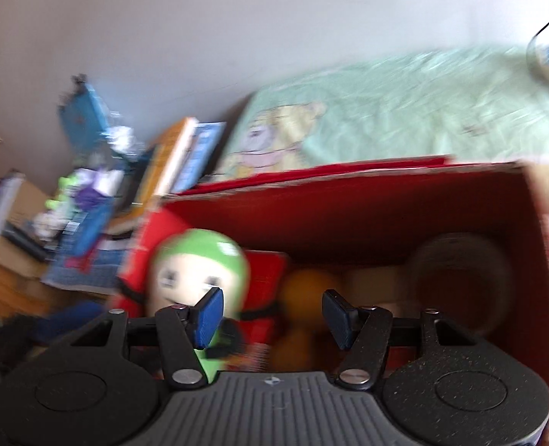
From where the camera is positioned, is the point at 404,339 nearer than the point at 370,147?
Yes

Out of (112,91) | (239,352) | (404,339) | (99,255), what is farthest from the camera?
(112,91)

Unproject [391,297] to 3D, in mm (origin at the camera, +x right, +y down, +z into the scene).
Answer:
(90, 58, 204)

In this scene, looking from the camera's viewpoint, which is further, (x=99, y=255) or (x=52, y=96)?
(x=52, y=96)

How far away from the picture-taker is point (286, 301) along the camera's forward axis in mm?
229

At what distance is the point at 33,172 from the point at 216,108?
1.18 metres

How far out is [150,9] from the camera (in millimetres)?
412

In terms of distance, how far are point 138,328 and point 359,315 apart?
75mm

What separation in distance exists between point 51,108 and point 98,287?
669 millimetres

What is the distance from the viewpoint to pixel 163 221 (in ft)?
0.79

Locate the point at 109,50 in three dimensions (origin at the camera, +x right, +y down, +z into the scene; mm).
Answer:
(-389, -408, 499)

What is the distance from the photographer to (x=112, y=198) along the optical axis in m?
0.65

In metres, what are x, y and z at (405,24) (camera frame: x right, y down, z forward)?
(0.225, -0.342, 0.367)

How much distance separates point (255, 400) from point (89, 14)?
2.439 feet

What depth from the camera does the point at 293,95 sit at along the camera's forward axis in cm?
49.4

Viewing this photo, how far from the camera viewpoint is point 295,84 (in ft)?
1.69

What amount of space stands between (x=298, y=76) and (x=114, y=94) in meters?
0.48

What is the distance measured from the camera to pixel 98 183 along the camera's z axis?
638 millimetres

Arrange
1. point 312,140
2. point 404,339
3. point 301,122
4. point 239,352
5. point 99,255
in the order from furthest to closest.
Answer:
point 99,255 > point 301,122 > point 312,140 > point 239,352 > point 404,339

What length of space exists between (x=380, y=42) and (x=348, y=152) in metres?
0.26

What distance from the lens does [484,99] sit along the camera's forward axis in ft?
0.96

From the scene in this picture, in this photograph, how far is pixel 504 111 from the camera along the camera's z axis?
26.9cm
